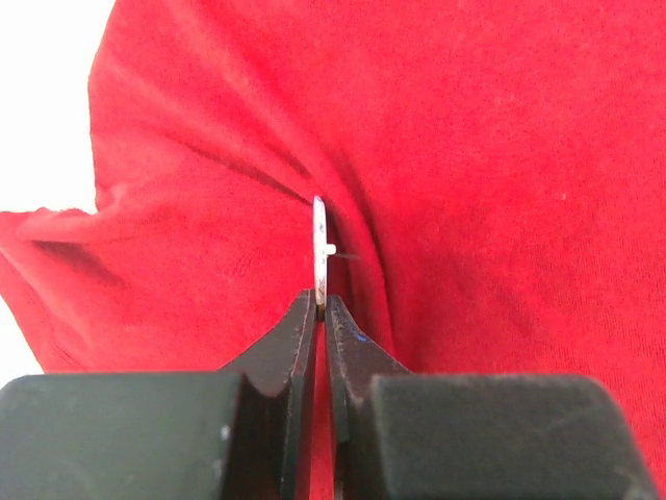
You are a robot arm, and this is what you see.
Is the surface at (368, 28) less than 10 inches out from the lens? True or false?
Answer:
true
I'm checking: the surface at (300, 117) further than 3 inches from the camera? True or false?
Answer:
true
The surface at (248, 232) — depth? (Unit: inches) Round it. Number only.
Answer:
7
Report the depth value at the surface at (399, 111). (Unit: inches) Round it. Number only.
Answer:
6
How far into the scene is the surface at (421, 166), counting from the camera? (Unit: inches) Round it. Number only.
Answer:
6
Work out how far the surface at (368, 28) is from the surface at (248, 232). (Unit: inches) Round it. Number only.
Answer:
4
